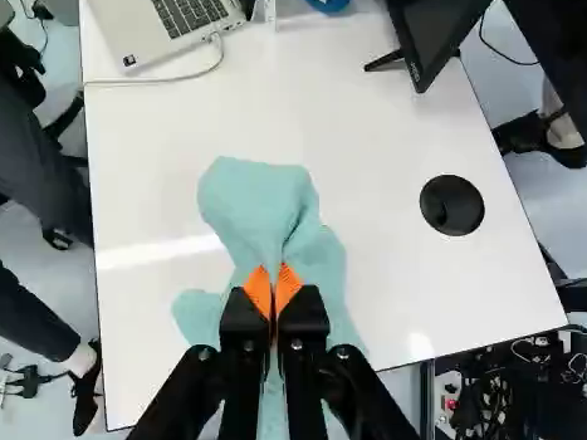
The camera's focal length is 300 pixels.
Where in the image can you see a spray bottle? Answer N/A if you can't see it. N/A
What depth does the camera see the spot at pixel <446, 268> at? 42.0cm
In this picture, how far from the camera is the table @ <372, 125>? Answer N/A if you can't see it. 46.5cm
